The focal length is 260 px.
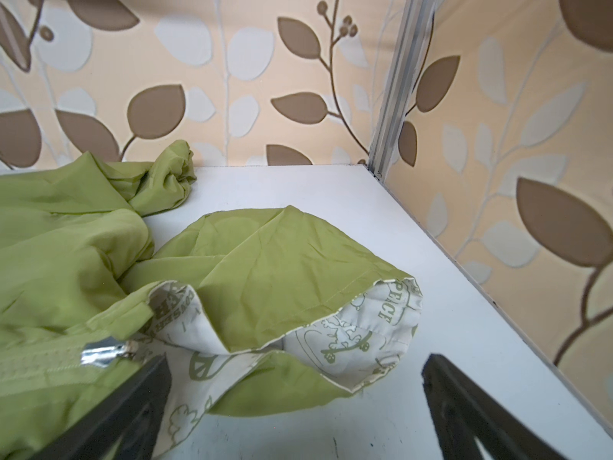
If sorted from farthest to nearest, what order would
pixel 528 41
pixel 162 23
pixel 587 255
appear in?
pixel 162 23 → pixel 528 41 → pixel 587 255

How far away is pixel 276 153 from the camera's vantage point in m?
0.525

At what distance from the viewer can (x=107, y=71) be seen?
0.380m

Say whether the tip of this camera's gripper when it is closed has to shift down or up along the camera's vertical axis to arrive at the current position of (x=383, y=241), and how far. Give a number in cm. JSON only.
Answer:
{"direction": "up", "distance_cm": 3.4}

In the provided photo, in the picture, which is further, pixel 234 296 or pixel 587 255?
pixel 587 255

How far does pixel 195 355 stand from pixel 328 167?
422mm

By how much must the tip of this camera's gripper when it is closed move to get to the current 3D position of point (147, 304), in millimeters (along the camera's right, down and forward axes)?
(-70, -16, 22)

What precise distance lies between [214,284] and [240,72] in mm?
380

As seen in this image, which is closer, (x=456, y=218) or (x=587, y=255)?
(x=587, y=255)

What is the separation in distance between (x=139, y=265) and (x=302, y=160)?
1.301ft

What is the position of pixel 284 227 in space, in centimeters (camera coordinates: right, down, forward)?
(-2.2, -0.3, 25.6)

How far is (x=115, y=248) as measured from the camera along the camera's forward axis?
7.06 inches

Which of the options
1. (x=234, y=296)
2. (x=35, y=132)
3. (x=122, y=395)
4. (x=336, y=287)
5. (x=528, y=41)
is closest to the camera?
(x=122, y=395)

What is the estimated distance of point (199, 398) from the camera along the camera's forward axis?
0.132 m

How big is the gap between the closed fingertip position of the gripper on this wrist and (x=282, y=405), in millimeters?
69

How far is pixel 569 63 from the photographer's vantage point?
0.794 feet

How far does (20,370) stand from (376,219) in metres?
0.366

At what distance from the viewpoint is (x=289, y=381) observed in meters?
0.147

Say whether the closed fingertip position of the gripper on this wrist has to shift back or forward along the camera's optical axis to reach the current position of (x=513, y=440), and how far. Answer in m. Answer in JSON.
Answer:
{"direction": "back", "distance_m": 0.033}

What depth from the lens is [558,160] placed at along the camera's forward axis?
0.257 metres

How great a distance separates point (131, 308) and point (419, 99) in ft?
1.559

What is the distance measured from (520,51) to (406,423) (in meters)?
0.359

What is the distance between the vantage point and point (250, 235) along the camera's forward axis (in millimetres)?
262

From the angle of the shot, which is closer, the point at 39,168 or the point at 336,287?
the point at 336,287

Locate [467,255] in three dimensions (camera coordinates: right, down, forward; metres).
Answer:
(0.223, 0.033, 0.366)

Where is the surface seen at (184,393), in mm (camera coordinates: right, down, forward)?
(-66, 82, 138)

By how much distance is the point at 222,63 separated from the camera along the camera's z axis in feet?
1.375
